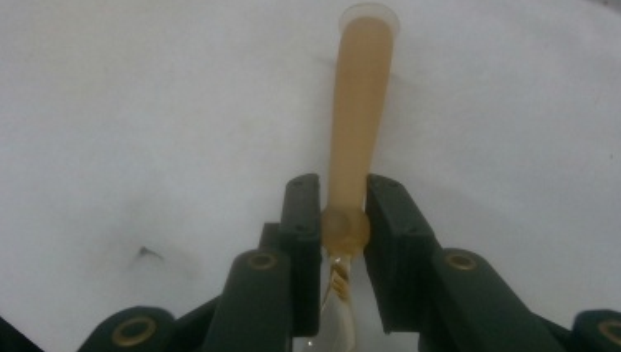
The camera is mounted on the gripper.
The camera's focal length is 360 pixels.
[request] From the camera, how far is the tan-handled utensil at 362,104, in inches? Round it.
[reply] about 5 inches
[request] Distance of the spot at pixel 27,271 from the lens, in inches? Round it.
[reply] about 5 inches
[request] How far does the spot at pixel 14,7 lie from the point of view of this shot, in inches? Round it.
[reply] about 6 inches
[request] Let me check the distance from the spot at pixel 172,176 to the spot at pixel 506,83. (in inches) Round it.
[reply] about 5 inches
